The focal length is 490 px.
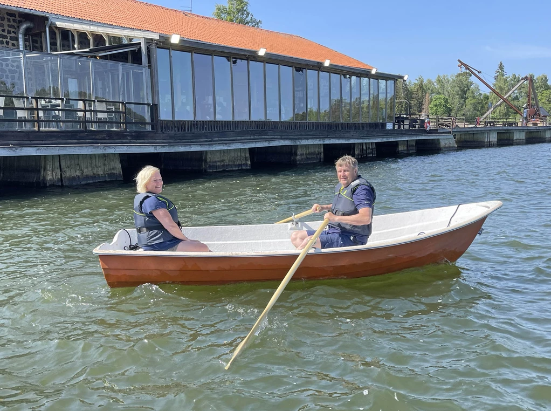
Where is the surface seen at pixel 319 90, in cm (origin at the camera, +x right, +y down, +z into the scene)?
(225, -587, 2494)

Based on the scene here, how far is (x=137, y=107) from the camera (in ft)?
53.0

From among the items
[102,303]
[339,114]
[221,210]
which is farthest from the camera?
[339,114]

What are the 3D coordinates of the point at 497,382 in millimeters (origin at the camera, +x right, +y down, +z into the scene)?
(2000, 1591, 4391)

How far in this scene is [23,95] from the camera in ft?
45.8

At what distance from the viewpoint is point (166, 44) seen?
17.2 meters

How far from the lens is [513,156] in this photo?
29250 mm

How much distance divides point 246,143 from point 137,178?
13.0 metres

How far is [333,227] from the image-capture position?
22.4 feet

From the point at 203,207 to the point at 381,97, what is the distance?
20499 mm

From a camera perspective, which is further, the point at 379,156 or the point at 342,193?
the point at 379,156

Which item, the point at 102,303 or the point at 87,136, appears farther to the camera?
the point at 87,136

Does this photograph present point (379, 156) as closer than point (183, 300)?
No

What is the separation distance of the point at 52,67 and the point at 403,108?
227ft

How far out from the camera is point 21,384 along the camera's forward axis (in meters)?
4.32

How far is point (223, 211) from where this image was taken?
38.8ft

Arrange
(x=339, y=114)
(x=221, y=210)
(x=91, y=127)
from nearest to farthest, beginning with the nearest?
(x=221, y=210), (x=91, y=127), (x=339, y=114)

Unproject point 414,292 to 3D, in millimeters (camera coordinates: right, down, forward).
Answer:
(1875, 1164, 6555)

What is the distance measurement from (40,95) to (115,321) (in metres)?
11.2

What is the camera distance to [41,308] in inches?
235

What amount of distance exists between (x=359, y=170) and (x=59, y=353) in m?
17.7

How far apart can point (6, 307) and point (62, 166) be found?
9.82 m

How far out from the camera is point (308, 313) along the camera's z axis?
232 inches
